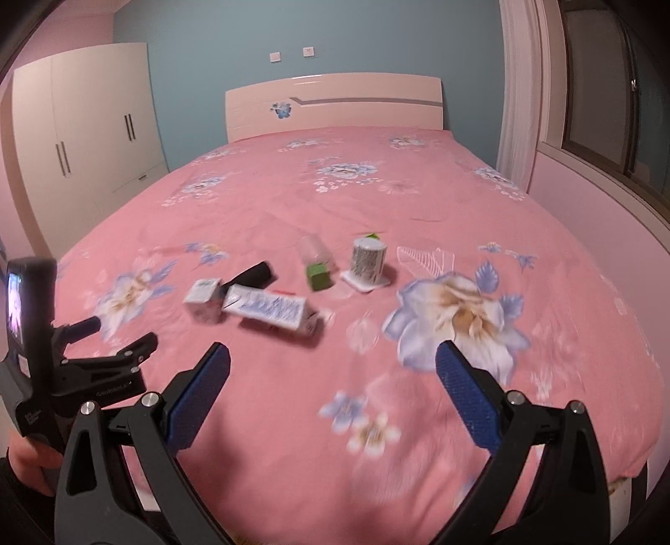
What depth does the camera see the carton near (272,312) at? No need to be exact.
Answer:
Roughly 30 cm.
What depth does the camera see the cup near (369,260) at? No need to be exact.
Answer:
Roughly 37 cm.
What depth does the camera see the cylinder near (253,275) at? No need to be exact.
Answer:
Roughly 40 cm.
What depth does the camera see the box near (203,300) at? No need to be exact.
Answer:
Roughly 33 cm.
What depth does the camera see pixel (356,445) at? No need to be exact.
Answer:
Roughly 20 cm.
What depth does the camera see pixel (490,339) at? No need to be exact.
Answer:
Roughly 29 cm.
